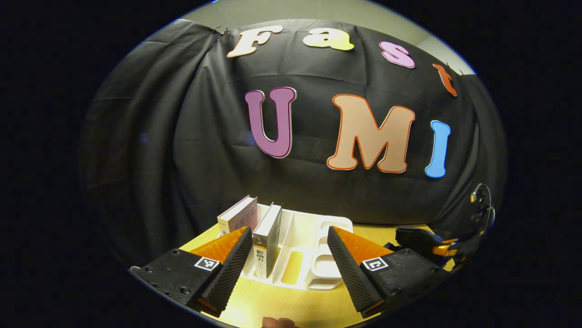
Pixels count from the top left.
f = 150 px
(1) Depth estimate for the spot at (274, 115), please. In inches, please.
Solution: About 20.7 in
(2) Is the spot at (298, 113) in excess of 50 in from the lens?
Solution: No
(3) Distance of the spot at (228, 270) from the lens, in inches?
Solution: About 2.6 in
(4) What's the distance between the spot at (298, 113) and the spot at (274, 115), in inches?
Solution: About 3.8 in
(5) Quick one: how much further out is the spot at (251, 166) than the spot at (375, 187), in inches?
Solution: About 4.8 in
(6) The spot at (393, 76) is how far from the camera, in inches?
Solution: About 14.8 in
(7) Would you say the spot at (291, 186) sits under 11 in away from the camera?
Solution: No
